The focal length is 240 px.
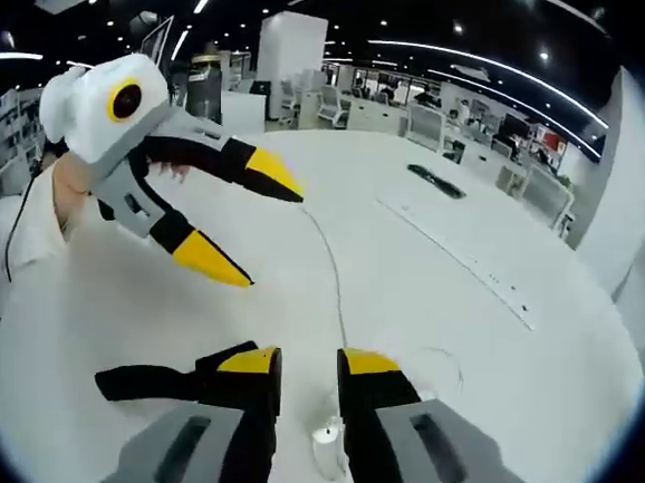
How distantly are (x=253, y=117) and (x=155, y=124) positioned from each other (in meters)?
1.98

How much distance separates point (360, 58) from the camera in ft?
13.73

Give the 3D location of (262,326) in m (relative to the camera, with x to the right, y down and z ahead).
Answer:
(-0.043, 0.062, 0.161)

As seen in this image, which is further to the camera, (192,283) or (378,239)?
(378,239)

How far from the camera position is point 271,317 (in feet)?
0.55

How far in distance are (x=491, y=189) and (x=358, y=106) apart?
2425mm

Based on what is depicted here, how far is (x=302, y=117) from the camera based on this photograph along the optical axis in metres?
3.36

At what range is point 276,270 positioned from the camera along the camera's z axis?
208 millimetres

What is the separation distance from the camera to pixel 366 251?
0.821 feet

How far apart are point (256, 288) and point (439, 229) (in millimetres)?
268

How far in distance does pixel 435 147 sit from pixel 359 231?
6.834ft

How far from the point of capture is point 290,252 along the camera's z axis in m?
0.23

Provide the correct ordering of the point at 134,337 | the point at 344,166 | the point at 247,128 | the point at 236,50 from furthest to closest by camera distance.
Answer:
1. the point at 236,50
2. the point at 247,128
3. the point at 344,166
4. the point at 134,337

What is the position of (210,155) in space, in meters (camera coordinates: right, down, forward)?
(-0.076, -0.060, 0.141)

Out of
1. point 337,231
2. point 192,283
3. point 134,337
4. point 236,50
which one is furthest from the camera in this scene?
point 236,50

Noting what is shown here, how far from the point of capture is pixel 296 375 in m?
0.14

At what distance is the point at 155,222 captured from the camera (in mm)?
112

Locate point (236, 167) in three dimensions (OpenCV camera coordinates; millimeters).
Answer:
(-58, -50, 146)

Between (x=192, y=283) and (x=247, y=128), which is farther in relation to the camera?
(x=247, y=128)

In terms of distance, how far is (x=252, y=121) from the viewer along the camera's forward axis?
5.877 feet

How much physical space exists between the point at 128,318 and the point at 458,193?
22.96 inches

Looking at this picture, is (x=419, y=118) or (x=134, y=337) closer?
(x=134, y=337)

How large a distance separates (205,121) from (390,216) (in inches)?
10.12
